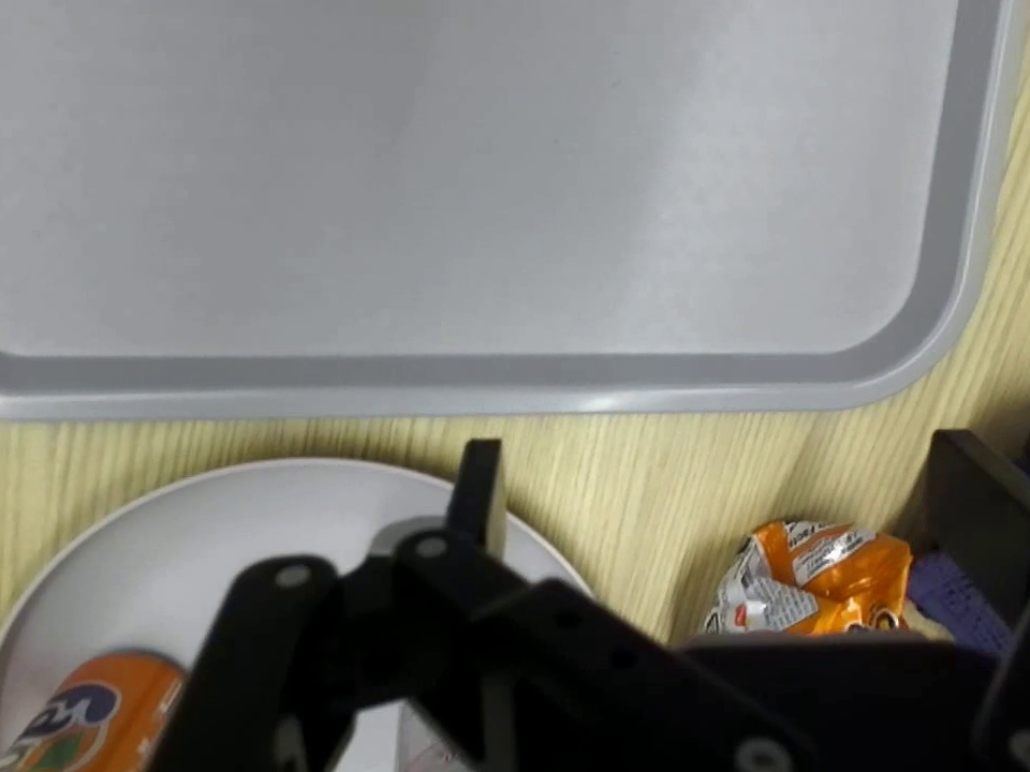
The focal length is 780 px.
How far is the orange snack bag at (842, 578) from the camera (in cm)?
30.3
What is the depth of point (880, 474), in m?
0.347
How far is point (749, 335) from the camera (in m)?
0.320
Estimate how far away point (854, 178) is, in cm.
30.7
